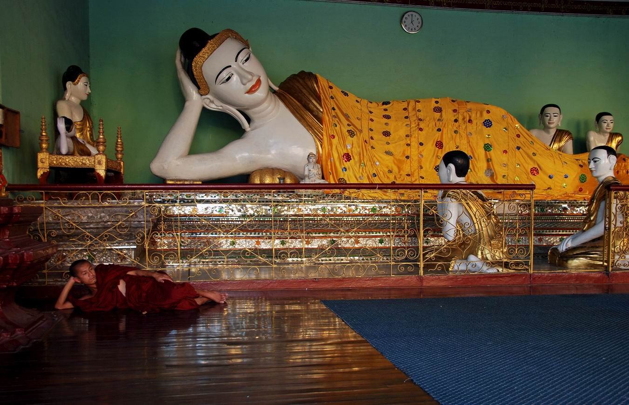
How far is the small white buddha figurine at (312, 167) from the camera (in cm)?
446.1
